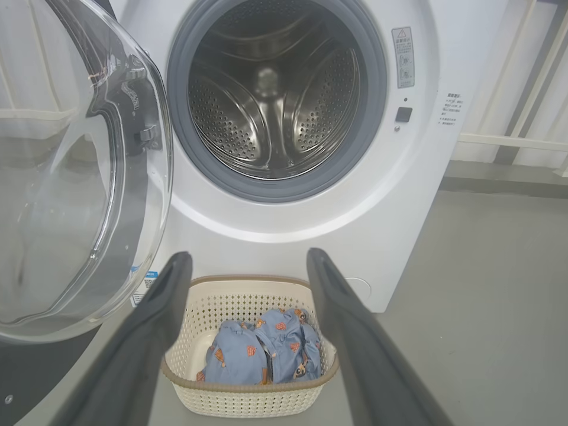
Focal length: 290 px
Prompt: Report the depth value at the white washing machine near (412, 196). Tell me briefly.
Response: The white washing machine near (412, 196) is at a depth of 0.532 m.

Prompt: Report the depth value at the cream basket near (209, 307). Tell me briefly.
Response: The cream basket near (209, 307) is at a depth of 0.597 m.

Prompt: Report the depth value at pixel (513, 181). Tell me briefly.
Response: Pixel (513, 181) is at a depth of 1.416 m.

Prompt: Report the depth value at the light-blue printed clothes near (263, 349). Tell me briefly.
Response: The light-blue printed clothes near (263, 349) is at a depth of 0.540 m.

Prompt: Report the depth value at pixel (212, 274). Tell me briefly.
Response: Pixel (212, 274) is at a depth of 0.591 m.

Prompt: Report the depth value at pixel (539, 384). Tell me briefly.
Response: Pixel (539, 384) is at a depth of 0.610 m.

